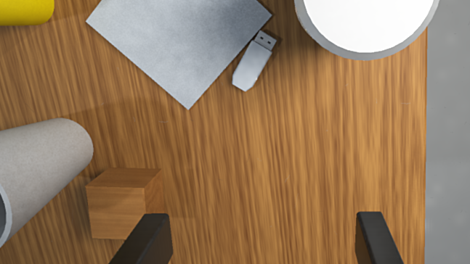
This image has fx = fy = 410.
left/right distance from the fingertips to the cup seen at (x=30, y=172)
14.6 centimeters to the left
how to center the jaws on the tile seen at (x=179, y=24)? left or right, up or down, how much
7.3 centimeters to the left / 5.7 centimeters up
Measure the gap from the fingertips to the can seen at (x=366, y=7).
10.9 centimeters
